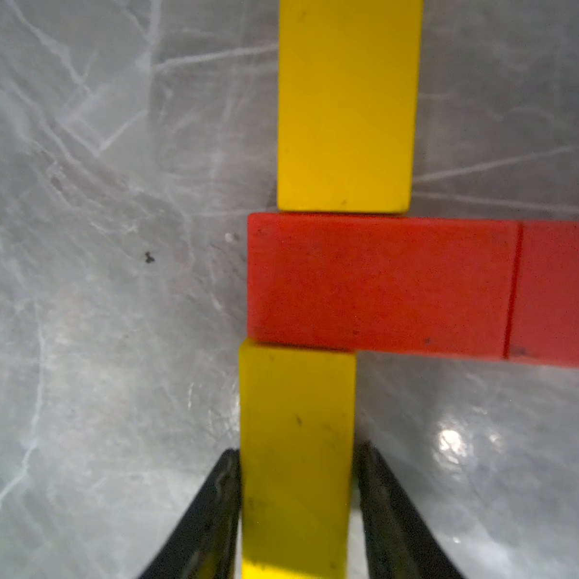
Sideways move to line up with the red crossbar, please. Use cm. Something like 2.0 cm to the right.
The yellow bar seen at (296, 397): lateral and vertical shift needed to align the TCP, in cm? Translate 0.2 cm to the right and 2.8 cm up.
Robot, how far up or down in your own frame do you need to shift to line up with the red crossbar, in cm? Estimate: 5.6 cm up.
